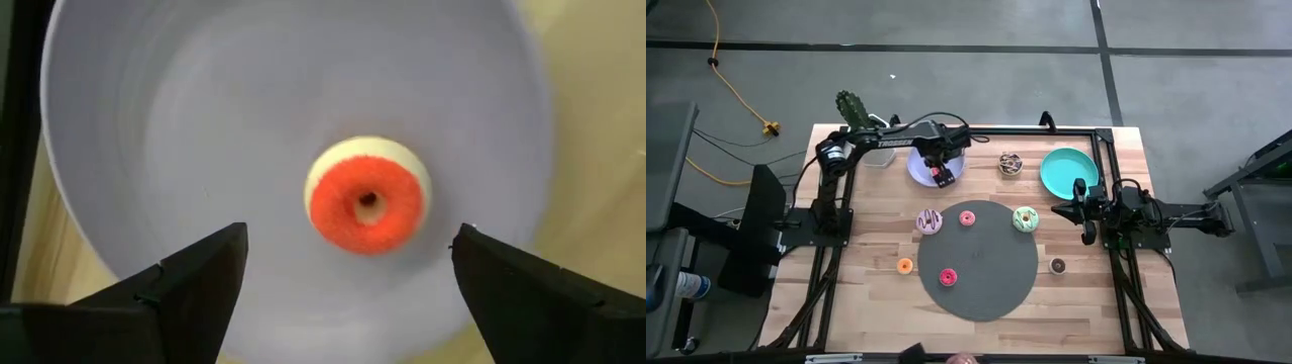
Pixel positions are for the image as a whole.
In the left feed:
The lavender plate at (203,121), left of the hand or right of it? left
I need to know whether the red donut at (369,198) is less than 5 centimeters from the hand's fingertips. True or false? true
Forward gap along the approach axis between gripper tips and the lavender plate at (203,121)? 5.0 centimeters
